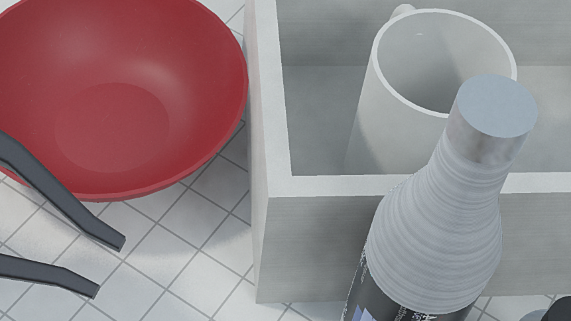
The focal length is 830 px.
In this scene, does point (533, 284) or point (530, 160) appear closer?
point (533, 284)

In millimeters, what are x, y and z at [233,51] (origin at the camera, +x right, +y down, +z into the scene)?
(-35, -72, 552)

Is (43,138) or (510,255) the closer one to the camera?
(510,255)

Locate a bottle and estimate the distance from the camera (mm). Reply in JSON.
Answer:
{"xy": [444, 215], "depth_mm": 341}

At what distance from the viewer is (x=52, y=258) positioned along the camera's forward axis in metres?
0.510

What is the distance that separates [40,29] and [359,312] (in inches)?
11.92

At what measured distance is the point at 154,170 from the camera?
546mm

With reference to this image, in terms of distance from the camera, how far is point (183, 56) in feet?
1.915

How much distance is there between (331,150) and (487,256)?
0.223 m

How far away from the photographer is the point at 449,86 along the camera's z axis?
0.539 meters

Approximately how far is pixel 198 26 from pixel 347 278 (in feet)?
0.679

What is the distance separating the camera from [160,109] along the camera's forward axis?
57.8 centimetres

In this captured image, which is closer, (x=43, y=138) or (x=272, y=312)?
(x=272, y=312)

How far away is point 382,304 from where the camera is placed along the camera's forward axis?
39.5 centimetres

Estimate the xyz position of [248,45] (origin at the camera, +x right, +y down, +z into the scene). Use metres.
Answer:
(-0.024, -0.075, 0.541)

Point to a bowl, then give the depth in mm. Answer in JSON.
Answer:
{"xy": [115, 87], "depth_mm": 585}

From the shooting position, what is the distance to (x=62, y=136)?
21.95 inches

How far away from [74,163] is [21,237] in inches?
2.36

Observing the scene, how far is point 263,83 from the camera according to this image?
0.447m
